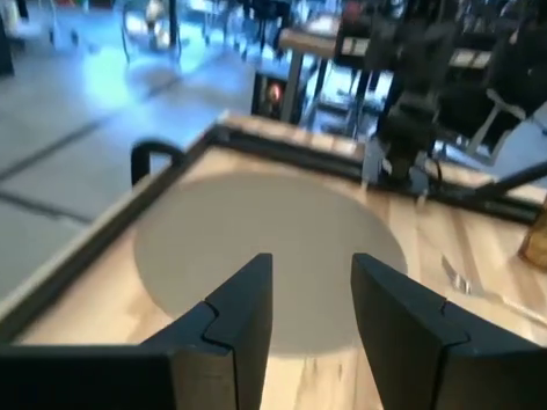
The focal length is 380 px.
> What distance is the mat at (255, 244) from the camera at?
52.0 centimeters.
> How far away does the fork at (461, 284) sit from the point where this was shot?
51.2 centimeters.
> The spot at pixel (77, 148) and the spot at pixel (236, 132): which is further from the camera?
The spot at pixel (77, 148).
